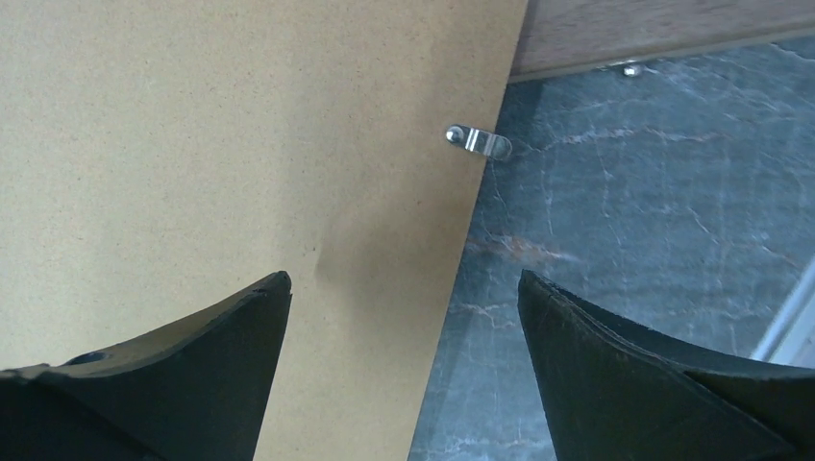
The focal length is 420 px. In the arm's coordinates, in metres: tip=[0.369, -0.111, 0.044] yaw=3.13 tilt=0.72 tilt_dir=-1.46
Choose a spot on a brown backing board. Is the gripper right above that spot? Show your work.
Brown backing board: at (228, 151)
Going straight down, the gripper lands at: (405, 272)
Gap right in the picture ≈ -0.069 m
Gap up in the picture ≈ 0.046 m
Picture right, in the arm's axes = (cos(yaw), sin(yaw)) = (cos(3.13), sin(3.13)) = (-1.000, 0.012)
Picture up, in the arm's axes = (-sin(yaw), cos(yaw)) = (-0.012, -1.000)
Move = gap right × picture right + gap up × picture up = -0.069 × (-1.000, 0.012) + 0.046 × (-0.012, -1.000) = (0.068, -0.047) m
Goal = tip + move = (0.369, -0.111) + (0.068, -0.047) = (0.437, -0.158) m
Length of the move = √(0.068² + (-0.047)²) = 0.083 m
Lined up (within 0.02 m)? 0.083 ≥ 0.02, so no
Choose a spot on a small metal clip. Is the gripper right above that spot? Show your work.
Small metal clip: at (480, 141)
Going straight down, the gripper lands at: (405, 272)
Gap right in the picture ≈ 0.026 m
Gap up in the picture ≈ 0.049 m
Picture right, in the arm's axes = (cos(yaw), sin(yaw)) = (cos(3.13), sin(3.13)) = (-1.000, 0.012)
Picture up, in the arm's axes = (-sin(yaw), cos(yaw)) = (-0.012, -1.000)
Move = gap right × picture right + gap up × picture up = 0.026 × (-1.000, 0.012) + 0.049 × (-0.012, -1.000) = (-0.027, -0.049) m
Goal = tip + move = (0.369, -0.111) + (-0.027, -0.049) = (0.342, -0.160) m
Length of the move = √((-0.027)² + (-0.049)²) = 0.056 m
Lined up (within 0.02 m)? 0.056 ≥ 0.02, so no
